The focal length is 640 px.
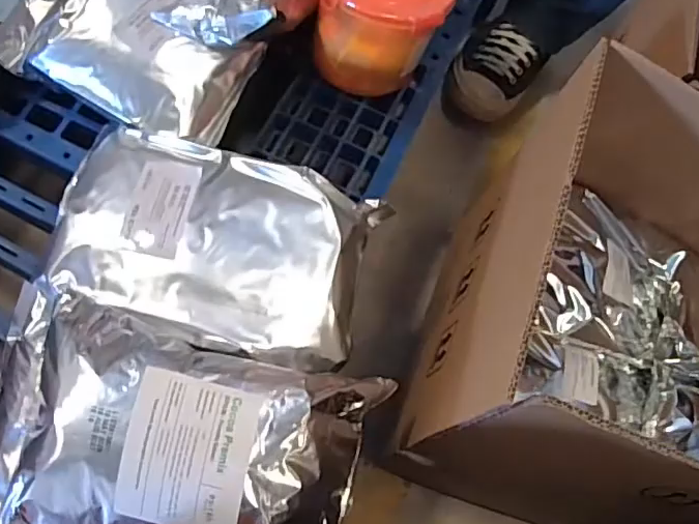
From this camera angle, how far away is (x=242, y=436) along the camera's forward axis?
38.6 centimetres

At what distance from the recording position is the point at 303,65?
25.61 inches

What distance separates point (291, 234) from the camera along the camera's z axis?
0.48m

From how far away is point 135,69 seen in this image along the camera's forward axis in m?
0.53

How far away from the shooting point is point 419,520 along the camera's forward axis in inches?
25.70

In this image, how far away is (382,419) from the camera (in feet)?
2.16

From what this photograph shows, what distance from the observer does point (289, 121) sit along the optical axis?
63.5 cm

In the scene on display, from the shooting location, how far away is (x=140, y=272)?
45.9cm

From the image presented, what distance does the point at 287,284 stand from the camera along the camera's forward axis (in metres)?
0.47

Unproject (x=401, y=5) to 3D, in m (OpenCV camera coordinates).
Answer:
(0.045, -0.247, 0.579)
